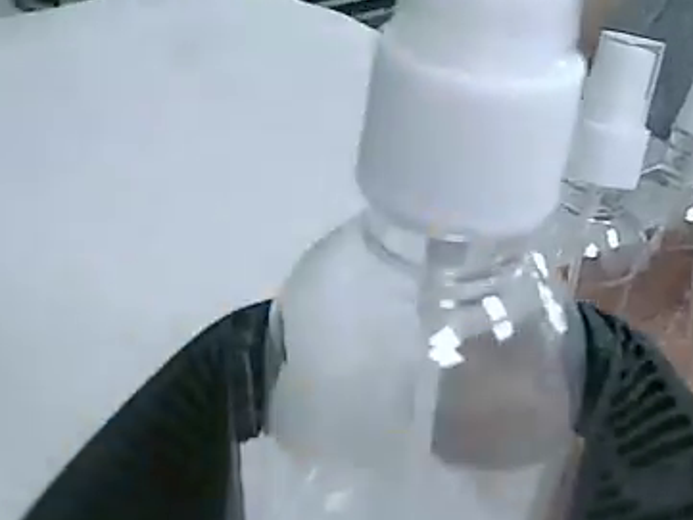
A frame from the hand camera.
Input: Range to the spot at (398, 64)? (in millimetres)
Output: 86
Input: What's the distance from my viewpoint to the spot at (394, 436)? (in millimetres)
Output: 109
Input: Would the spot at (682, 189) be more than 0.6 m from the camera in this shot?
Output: No
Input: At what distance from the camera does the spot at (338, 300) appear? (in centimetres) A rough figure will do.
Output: 11
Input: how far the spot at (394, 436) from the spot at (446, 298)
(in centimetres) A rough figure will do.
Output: 2
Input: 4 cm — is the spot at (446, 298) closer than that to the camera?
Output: No
